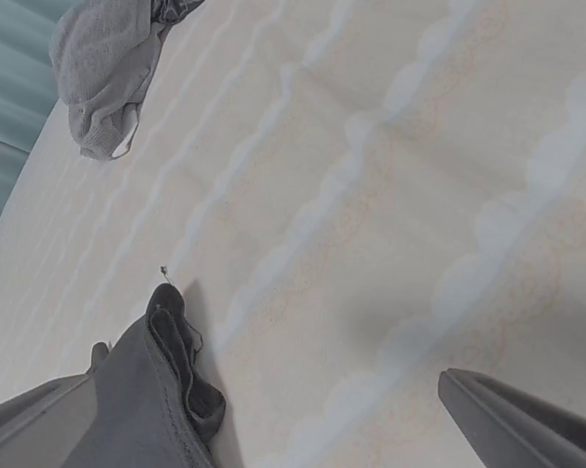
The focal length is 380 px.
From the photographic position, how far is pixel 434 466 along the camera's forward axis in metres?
0.112

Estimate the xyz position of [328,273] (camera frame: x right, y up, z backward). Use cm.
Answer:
(1.5, -1.7, -16.7)

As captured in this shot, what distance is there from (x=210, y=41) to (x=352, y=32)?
186 millimetres

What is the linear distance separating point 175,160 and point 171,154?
0.047ft

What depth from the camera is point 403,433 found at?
0.123m

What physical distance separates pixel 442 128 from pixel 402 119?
0.021 metres

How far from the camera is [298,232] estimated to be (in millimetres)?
185

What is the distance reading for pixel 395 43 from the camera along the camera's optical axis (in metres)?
0.175

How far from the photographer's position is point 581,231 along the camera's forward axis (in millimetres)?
103

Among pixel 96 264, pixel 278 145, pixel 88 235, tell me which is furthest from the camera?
pixel 88 235

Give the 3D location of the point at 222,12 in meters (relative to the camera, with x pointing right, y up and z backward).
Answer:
(-0.066, 0.216, -0.332)

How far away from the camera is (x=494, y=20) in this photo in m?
0.140

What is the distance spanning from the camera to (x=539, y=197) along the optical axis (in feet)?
0.376

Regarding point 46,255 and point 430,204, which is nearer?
point 430,204

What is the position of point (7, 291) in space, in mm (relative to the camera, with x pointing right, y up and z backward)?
(-603, -136, -687)

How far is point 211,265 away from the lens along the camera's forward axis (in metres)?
0.226

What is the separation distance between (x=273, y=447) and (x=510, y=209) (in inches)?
5.28

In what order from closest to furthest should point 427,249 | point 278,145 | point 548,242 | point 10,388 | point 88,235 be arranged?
point 548,242, point 427,249, point 278,145, point 88,235, point 10,388

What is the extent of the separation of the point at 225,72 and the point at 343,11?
0.117 metres

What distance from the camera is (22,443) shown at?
0.061m

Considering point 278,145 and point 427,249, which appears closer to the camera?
point 427,249

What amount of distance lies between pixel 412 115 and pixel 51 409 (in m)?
0.164
